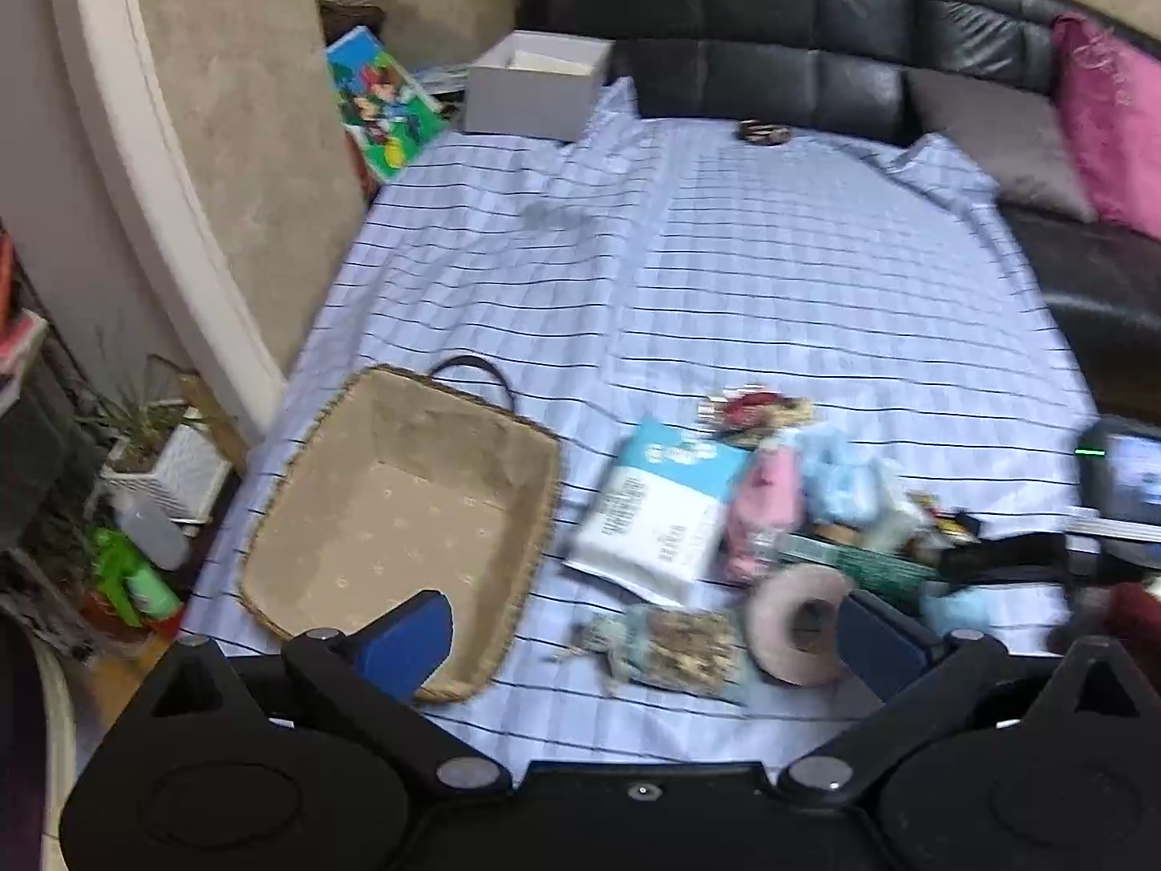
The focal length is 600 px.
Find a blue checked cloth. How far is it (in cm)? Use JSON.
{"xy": [639, 269], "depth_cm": 67.8}
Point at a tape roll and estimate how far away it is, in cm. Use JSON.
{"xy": [790, 627], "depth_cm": 40.4}
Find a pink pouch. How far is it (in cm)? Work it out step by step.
Location: (768, 504)
Edges: (741, 582), (790, 445)
Span in pixels = √((790 − 741)² + (582 − 445)²) = 145 px
Actual span ≈ 11.3 cm
Distance = focal length × actual span / span in pixels = 600 × 11.3 / 145 = 46.8 cm
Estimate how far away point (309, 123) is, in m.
0.608
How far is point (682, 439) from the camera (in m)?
0.500
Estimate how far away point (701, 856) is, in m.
0.049
